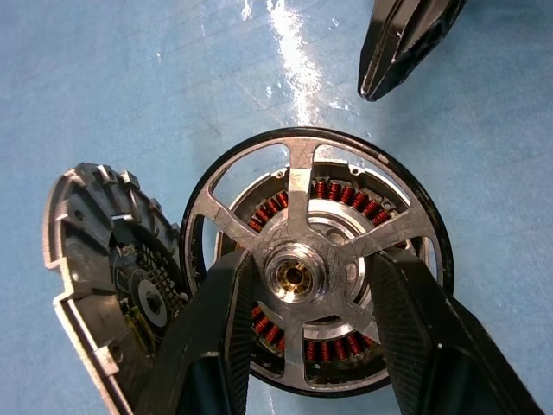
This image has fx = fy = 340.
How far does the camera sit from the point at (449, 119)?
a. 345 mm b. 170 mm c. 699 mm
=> b
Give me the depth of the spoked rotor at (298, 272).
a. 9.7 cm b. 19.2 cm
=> a
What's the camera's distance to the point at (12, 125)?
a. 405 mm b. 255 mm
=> b
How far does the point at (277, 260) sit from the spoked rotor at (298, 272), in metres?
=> 0.007 m
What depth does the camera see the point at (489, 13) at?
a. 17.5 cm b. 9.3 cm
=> a
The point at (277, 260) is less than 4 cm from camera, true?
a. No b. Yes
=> a
